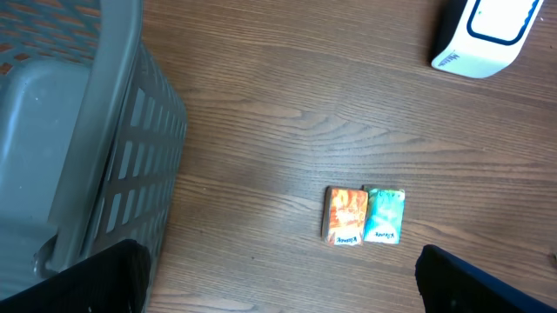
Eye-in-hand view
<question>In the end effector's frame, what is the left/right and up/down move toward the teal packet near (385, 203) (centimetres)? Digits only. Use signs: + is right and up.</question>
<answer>(14.2, -14.9)</answer>
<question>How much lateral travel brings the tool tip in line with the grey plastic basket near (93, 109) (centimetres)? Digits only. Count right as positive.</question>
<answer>-7.6</answer>
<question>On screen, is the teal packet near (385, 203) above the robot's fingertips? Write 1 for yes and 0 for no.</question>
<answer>1</answer>
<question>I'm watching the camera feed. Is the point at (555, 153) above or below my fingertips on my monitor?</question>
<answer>above</answer>
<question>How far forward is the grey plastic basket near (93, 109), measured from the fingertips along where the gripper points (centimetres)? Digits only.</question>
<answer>4.1</answer>
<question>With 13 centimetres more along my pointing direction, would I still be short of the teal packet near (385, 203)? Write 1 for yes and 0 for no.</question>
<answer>1</answer>
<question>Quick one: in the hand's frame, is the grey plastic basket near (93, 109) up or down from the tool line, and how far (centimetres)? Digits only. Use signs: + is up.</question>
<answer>3.9</answer>
